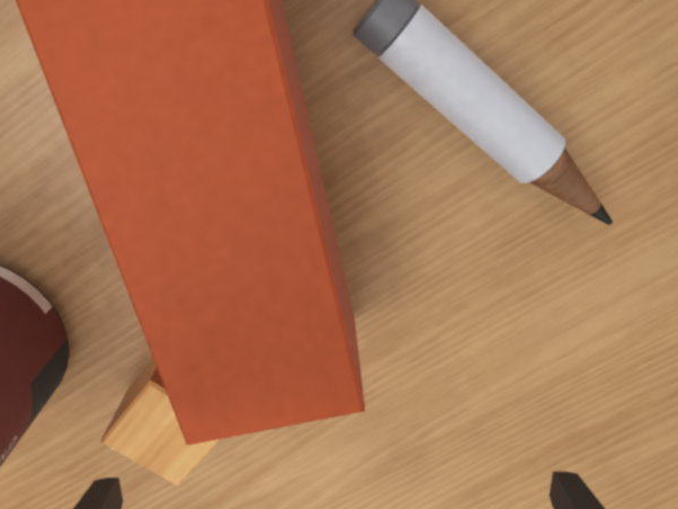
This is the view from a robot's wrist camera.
[INFO] estimated depth of the surface at (471,360): 222 mm
[INFO] relative depth the marker at (472,97) wrt the block at (205,190): 30 mm
[INFO] the cube at (152,430) distance to camera: 192 mm
[INFO] depth offset the surface at (428,287) relative to the surface at (492,88): 43 mm
[INFO] camera range to the surface at (11,434): 172 mm
